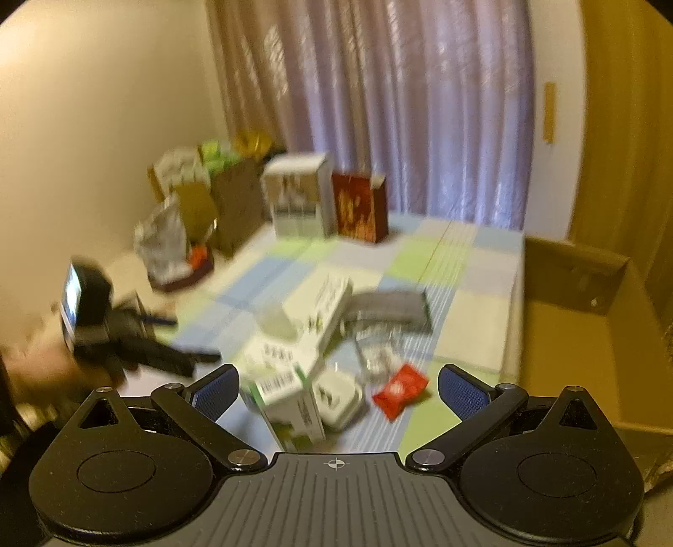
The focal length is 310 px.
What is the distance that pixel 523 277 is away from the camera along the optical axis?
1.532 ft

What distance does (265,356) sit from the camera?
0.425 meters

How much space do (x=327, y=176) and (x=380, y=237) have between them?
0.566 ft

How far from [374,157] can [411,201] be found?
296 millimetres

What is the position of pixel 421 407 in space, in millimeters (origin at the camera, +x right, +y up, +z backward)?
(110, -144, -365)

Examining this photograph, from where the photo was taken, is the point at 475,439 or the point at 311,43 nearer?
the point at 475,439

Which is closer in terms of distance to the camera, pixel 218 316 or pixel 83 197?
pixel 218 316

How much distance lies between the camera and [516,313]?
0.391 m

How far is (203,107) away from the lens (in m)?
1.548

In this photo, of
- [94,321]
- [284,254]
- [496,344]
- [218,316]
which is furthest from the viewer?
[284,254]

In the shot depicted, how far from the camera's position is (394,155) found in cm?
144.3

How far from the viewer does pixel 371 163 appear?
1.504 m

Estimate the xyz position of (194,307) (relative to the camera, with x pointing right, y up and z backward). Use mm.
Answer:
(-272, -32, -577)

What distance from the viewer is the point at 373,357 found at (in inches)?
17.24

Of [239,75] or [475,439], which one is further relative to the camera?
[239,75]

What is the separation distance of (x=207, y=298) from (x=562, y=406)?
615 mm

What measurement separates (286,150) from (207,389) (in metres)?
1.724

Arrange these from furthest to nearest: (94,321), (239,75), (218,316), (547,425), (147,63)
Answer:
(239,75) → (147,63) → (218,316) → (94,321) → (547,425)

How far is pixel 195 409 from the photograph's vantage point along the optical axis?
7.4cm

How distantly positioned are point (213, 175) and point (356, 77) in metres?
0.800

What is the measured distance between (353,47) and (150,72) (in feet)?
3.435

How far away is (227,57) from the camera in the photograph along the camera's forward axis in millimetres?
1373

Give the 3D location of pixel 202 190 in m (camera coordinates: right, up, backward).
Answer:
(-0.518, 0.397, -1.132)
